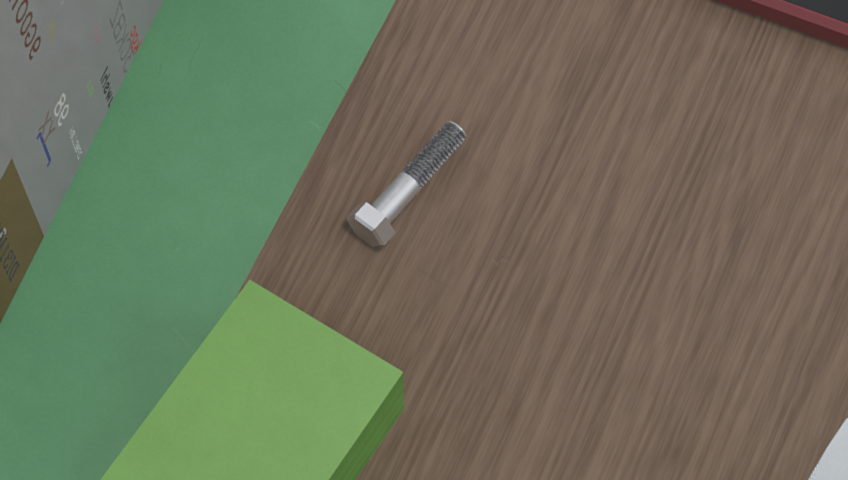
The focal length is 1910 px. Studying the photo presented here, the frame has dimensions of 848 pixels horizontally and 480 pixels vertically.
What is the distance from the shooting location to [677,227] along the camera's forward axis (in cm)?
42.2

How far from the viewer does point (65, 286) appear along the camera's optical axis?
41.7 cm

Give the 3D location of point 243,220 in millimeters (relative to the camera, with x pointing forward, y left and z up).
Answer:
(424, 40, 4)

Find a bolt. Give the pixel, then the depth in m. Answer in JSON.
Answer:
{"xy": [404, 187], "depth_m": 0.418}

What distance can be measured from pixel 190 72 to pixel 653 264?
115mm

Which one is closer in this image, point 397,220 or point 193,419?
point 193,419

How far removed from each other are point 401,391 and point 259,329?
32mm

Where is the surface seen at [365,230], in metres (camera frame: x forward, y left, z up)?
(0.415, 0.013, 0.002)

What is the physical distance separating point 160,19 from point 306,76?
38 millimetres

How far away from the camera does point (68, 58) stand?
400 mm

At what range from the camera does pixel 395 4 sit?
447 millimetres

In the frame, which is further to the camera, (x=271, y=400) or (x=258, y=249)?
(x=258, y=249)

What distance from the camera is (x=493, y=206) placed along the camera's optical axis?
425 millimetres

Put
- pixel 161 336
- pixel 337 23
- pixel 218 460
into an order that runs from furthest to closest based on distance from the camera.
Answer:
pixel 337 23, pixel 161 336, pixel 218 460

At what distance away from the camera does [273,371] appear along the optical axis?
38.5cm

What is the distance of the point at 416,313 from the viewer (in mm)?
414

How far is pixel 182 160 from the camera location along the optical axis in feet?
1.411

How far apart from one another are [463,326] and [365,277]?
24mm
